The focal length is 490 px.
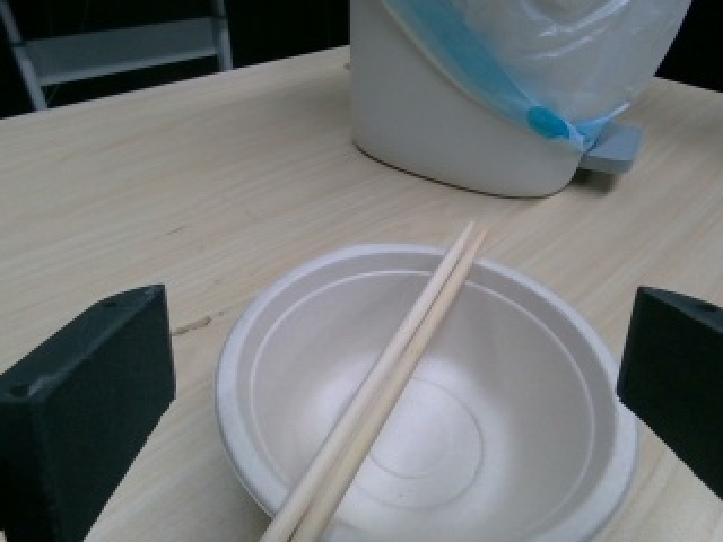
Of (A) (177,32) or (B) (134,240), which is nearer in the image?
(B) (134,240)

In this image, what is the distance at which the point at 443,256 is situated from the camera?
0.211 m

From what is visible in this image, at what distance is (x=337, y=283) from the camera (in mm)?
204

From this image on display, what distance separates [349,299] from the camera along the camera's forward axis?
0.679ft

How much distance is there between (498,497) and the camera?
172mm

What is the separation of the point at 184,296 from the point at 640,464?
0.216 metres

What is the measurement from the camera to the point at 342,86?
511 mm

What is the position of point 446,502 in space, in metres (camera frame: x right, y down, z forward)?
(0.029, 0.081, 0.171)

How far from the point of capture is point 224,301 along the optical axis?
0.248m

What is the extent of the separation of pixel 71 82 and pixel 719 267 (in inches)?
81.84

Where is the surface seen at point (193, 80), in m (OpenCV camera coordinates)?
(-0.178, -0.202, 0.514)

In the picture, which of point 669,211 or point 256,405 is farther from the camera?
point 669,211

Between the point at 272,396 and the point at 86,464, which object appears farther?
the point at 272,396

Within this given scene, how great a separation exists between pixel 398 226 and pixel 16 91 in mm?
2051

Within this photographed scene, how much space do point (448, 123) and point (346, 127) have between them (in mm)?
132

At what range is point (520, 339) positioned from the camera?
19.5 cm

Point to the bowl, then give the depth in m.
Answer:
[428,385], 0.211 m

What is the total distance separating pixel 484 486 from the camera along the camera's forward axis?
6.96 inches
